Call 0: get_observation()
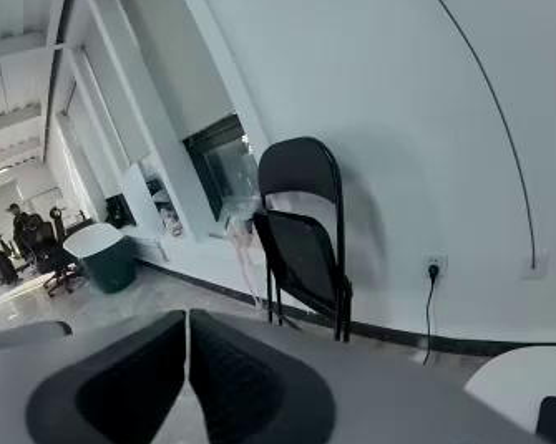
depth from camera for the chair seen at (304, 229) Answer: 2.7 feet, roughly.
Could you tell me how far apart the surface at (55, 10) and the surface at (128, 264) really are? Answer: ~8.7 feet
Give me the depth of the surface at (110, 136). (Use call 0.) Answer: The surface at (110, 136) sits about 6.4 feet away.
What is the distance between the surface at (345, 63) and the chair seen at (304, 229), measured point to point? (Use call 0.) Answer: Straight line: 1.7 feet.
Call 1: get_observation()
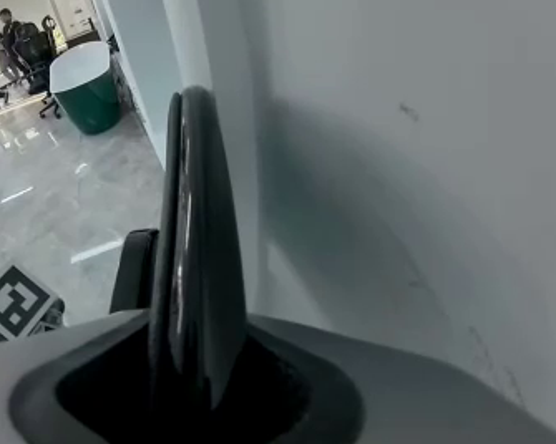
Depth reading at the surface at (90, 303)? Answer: I'd say 3.0 feet.
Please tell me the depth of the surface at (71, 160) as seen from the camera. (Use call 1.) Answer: Around 5.0 feet.
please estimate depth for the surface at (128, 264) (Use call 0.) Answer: 7.9 feet, roughly.
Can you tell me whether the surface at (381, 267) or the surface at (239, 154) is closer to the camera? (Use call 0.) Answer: The surface at (381, 267) is in front.
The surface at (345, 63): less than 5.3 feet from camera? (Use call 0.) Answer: Yes
